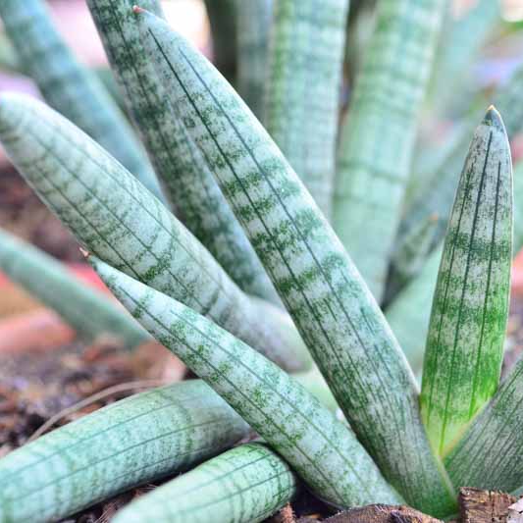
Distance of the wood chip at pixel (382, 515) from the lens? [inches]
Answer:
15.8 in from the camera.
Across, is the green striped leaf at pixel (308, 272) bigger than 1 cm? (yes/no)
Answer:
yes
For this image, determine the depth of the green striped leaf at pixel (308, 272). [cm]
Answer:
It's roughly 39.4 cm from the lens.
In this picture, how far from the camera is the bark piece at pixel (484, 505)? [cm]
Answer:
40.6 cm.
